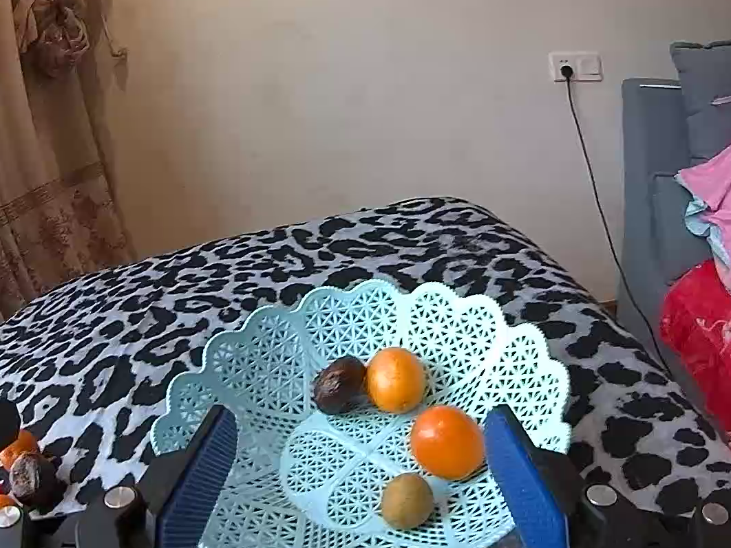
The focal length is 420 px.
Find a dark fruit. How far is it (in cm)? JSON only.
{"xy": [340, 385], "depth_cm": 24.8}
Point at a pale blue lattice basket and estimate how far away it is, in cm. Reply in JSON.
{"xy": [294, 518], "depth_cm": 20.1}
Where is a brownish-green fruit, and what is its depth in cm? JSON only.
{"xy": [409, 500], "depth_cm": 18.2}
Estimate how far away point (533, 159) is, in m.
1.16
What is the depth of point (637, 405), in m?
0.22
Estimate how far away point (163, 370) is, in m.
0.34
